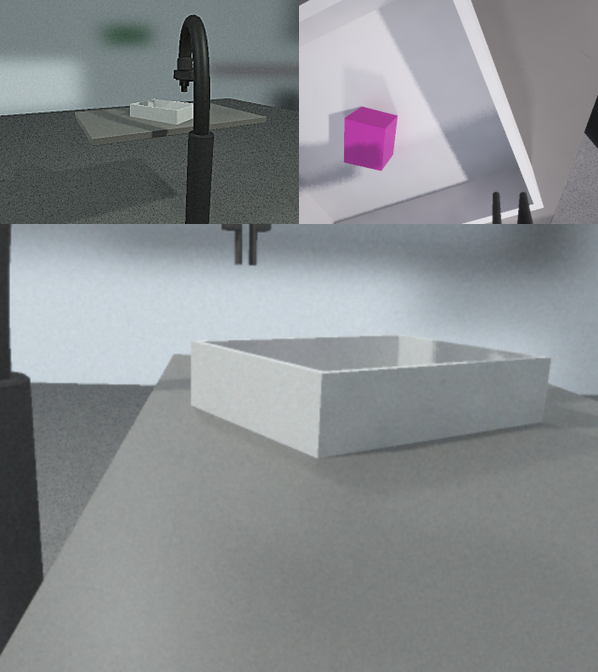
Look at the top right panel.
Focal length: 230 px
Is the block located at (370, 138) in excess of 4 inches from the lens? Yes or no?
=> yes
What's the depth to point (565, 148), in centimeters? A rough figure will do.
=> about 23 centimeters
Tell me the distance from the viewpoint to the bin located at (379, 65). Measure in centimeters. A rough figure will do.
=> about 23 centimeters
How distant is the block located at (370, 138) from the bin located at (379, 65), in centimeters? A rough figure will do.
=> about 7 centimeters
